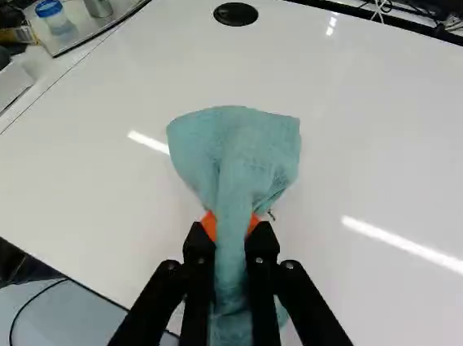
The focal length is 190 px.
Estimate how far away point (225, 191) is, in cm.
14.5
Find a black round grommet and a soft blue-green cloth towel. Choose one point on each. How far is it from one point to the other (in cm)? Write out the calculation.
Black round grommet: pixel (231, 14), depth ≈ 37.9 cm
Soft blue-green cloth towel: pixel (234, 153), depth ≈ 16.5 cm
Difference across the image ≈ 31.2 cm
Depth difference = 37.9 − 16.5 = 21.4 cm
Total distance = √(difference across the image² + depth difference²) = √(31.2² + 21.4²) = 37.8 cm
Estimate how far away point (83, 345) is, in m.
0.762
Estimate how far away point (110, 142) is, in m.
0.251
